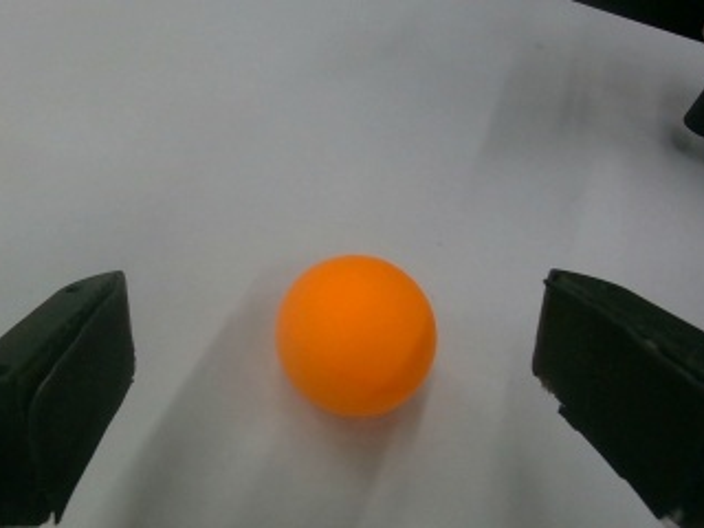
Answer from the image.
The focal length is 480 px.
> How about the orange ball located at (x=357, y=324), does it exceed 23 mm across?
Yes.
> please estimate depth for the orange ball located at (x=357, y=324)
Measure in millimetres. Number only.
106
